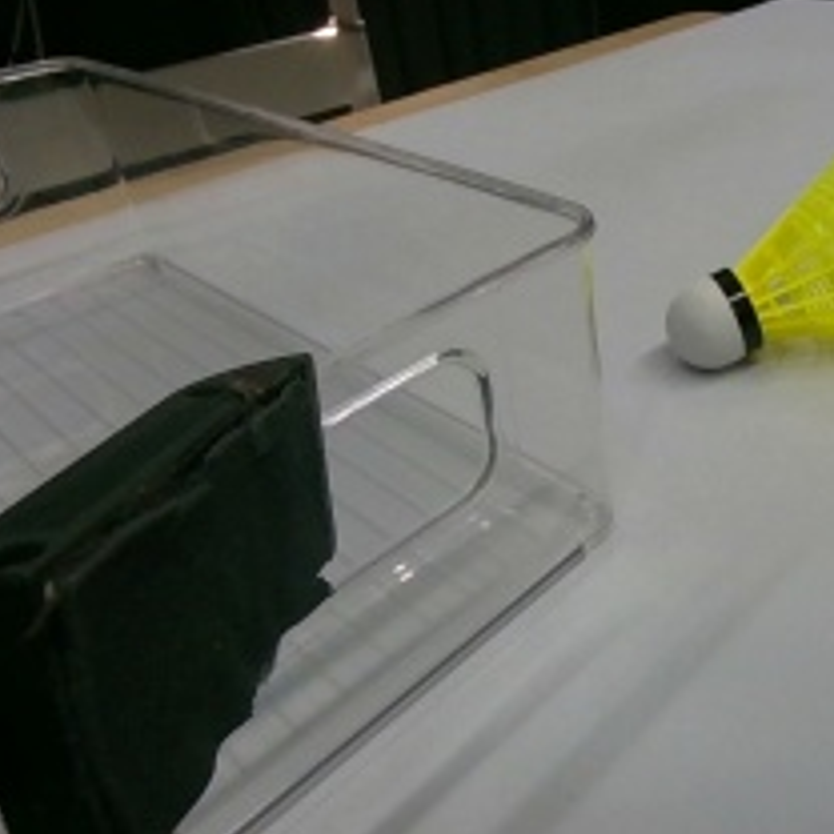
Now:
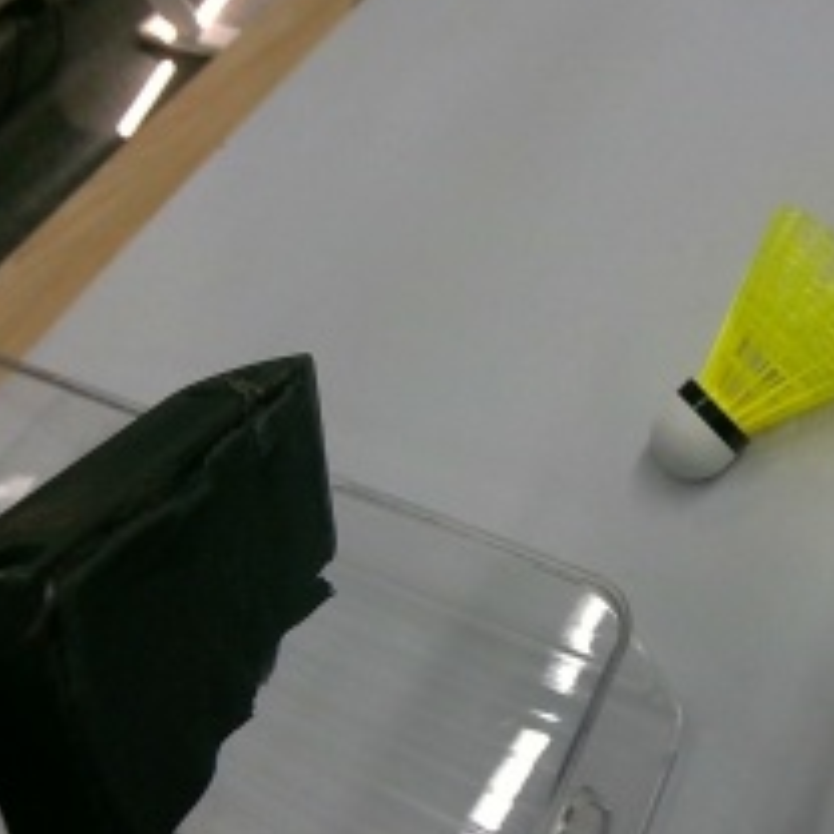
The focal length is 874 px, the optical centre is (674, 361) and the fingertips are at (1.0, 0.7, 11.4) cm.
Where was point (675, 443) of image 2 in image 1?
[690, 325]
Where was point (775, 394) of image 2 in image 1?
[806, 307]
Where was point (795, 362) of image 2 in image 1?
out of view
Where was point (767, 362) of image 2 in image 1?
[809, 272]
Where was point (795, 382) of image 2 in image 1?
[830, 301]
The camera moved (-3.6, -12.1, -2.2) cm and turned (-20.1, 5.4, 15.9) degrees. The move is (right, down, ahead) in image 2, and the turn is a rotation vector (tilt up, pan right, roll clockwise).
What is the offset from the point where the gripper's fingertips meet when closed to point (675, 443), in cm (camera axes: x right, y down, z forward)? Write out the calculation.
Same point in image 1: (690, 325)
Lens distortion: small
With the camera's turn undone = (690, 325) rotated by (20.1, -5.4, -15.9) degrees = (549, 12)
Disparity in y = 12 - 443 = -431 px
Pixels from centre = 12 - 361 = -349 px
Depth = (focal length * move down - pixels from centre * move ahead) / disparity = (874 * (-12.1) - (-349) * (-2.2)) / (-431) = (-10575.4 - 767.8) / (-431) = -11343.2 / (-431) = 26.3 cm
Right of the camera = (x - centre x) * depth / focal length = (675 - 674) * 26.3 / 874 = 0.0 cm
Down from the camera = (y - centre y) * depth / focal length = (443 - 361) * 26.3 / 874 = 2.5 cm
From the fingertips = (right, down, depth) - fingertips = (0.0, 2.5, 26.3) - (1.0, 0.7, 11.4) = (-1.0, 1.8, 14.9) cm
If I closed now, would that point be between the fingertips? no
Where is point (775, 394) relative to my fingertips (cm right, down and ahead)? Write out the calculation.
Same point in image 1: (806, 307)
Lens distortion: small
With the camera's turn undone = (806, 307) rotated by (20.1, -5.4, -15.9) degrees = (665, -42)
Disparity in y = -42 - 394 = -436 px
Pixels from centre = -42 - 361 = -403 px
Depth = (focal length * move down - pixels from centre * move ahead) / disparity = (874 * (-12.1) - (-403) * (-2.2)) / (-436) = (-10575.4 - 886.6) / (-436) = -11462 / (-436) = 26.3 cm
Right of the camera = (x - centre x) * depth / focal length = (775 - 674) * 26.3 / 874 = 3.0 cm
Down from the camera = (y - centre y) * depth / focal length = (394 - 361) * 26.3 / 874 = 1.0 cm
From the fingertips = (right, down, depth) - fingertips = (3.0, 1.0, 26.3) - (1.0, 0.7, 11.4) = (2.0, 0.3, 14.9) cm
If I closed now, would that point be between the fingertips? no
